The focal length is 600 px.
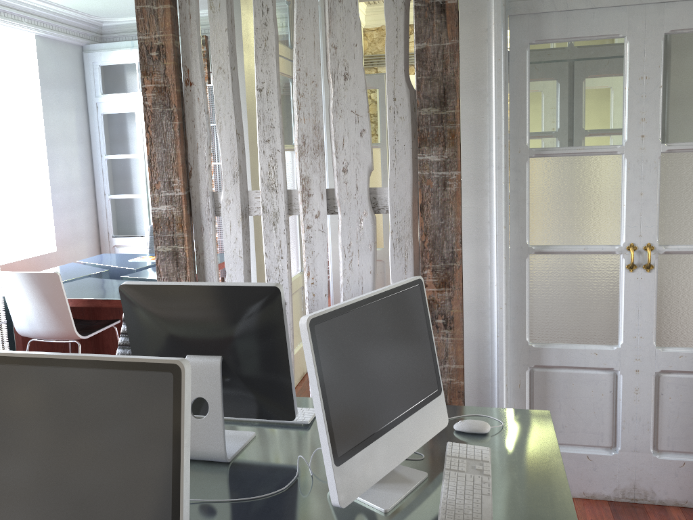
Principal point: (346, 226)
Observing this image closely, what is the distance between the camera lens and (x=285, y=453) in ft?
5.48

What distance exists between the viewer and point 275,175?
2758 millimetres

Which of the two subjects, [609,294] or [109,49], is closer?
[609,294]

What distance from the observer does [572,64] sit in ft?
8.00

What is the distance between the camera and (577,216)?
251 cm

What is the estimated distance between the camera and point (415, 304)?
159 cm

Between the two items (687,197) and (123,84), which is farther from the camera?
(123,84)

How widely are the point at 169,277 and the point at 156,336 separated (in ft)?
4.08

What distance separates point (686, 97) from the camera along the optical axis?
2.36m

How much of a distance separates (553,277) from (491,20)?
1099mm

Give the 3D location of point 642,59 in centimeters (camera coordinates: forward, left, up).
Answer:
(236, -117, 66)

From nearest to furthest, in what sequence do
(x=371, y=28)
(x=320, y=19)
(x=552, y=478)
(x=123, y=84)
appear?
(x=552, y=478), (x=320, y=19), (x=371, y=28), (x=123, y=84)

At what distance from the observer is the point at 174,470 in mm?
1021

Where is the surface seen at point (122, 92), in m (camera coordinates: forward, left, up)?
(6.74, 2.52, 1.51)

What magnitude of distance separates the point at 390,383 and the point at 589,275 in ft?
4.67

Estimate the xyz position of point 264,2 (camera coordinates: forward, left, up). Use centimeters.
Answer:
(266, 37, 100)

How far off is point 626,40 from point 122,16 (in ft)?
17.1

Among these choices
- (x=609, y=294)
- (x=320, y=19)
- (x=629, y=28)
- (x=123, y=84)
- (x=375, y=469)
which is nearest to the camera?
(x=375, y=469)

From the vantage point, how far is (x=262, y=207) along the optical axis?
9.16 ft

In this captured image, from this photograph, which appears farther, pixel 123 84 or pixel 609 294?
pixel 123 84

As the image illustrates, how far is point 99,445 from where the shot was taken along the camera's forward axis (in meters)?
1.05

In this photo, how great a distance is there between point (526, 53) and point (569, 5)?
239 millimetres

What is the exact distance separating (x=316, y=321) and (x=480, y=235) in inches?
56.0
